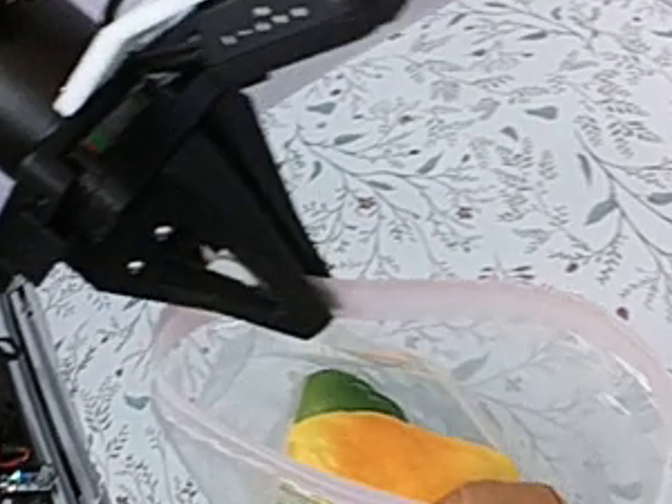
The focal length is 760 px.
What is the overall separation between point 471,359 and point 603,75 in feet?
1.062

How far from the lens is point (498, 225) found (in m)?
0.611

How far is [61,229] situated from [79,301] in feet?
1.770

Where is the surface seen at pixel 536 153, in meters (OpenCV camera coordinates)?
(0.174, -0.087, 0.646)

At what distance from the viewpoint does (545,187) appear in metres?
0.620

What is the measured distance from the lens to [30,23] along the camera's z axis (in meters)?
0.206

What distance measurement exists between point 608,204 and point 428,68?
0.259 m

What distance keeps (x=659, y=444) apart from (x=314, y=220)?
35.3cm

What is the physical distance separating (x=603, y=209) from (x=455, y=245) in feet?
0.407

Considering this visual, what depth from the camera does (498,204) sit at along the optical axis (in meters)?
0.623

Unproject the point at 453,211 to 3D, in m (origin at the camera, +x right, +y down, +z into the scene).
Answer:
(0.098, -0.034, 0.634)

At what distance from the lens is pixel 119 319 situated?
2.228 ft

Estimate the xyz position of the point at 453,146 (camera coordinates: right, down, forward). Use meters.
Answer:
(0.106, -0.096, 0.682)

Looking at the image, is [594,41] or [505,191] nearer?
[505,191]

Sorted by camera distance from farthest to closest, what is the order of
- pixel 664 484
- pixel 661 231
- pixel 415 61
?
pixel 415 61 → pixel 661 231 → pixel 664 484

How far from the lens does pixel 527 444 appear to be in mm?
490

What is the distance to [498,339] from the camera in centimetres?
54.7

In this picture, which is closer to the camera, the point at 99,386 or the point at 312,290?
the point at 312,290

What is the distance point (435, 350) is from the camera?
557 millimetres

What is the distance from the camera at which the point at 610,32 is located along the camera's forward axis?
0.716m

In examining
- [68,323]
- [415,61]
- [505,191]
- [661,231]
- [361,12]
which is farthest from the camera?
[415,61]

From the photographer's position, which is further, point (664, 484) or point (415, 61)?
point (415, 61)

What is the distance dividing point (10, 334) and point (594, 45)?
649mm
